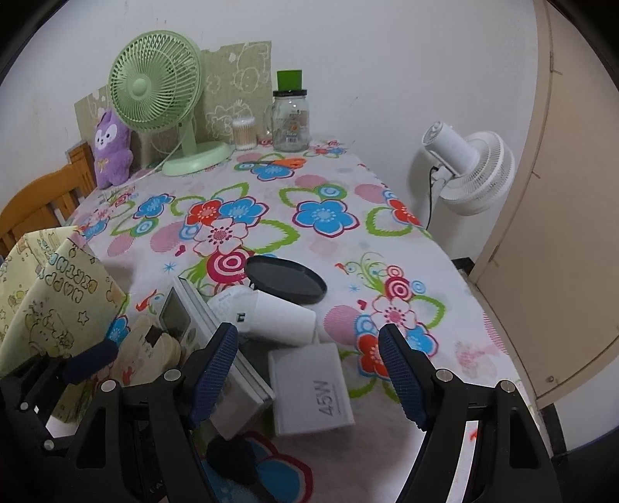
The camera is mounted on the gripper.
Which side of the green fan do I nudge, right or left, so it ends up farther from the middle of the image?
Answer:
Right.
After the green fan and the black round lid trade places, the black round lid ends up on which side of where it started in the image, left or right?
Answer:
Left.
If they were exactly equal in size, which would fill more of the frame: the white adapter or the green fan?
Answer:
The white adapter.
